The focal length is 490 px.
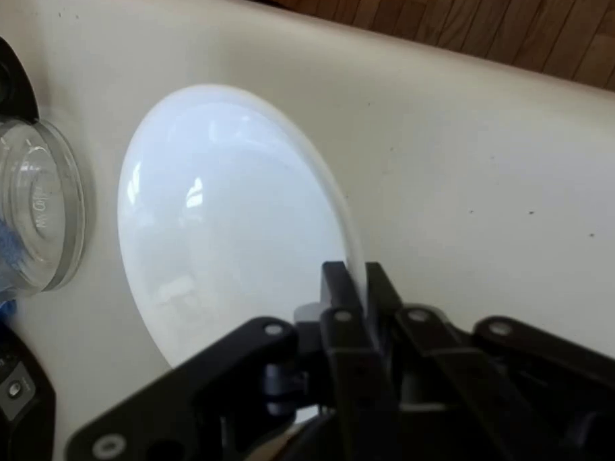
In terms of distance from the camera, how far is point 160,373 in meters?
0.356

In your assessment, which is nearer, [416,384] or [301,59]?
[416,384]

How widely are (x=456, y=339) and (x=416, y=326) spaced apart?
10 millimetres

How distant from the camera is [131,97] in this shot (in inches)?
13.43

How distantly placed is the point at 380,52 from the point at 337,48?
0.93 inches

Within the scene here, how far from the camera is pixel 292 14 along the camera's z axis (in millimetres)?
267

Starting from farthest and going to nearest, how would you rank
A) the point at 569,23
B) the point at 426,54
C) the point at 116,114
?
the point at 569,23
the point at 116,114
the point at 426,54

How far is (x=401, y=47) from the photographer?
230 millimetres

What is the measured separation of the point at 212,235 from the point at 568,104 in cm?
15.4

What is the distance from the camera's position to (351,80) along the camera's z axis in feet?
0.796

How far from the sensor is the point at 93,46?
362mm

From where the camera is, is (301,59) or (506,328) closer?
(506,328)

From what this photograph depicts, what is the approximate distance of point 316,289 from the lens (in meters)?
0.211

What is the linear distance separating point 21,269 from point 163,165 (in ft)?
0.737

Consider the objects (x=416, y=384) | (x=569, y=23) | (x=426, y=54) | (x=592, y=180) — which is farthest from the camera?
(x=569, y=23)

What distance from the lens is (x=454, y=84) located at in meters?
0.216

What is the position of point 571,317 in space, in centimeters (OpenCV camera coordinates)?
(10.0, 3.4, 19.9)

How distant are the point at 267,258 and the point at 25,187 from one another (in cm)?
24.2

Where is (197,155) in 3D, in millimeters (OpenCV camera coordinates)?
(-49, -33, 214)

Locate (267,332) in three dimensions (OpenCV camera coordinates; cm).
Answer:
(-1.0, 2.4, 11.7)

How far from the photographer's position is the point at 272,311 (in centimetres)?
22.5

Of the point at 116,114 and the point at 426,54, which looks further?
the point at 116,114

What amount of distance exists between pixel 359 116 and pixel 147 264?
126 mm
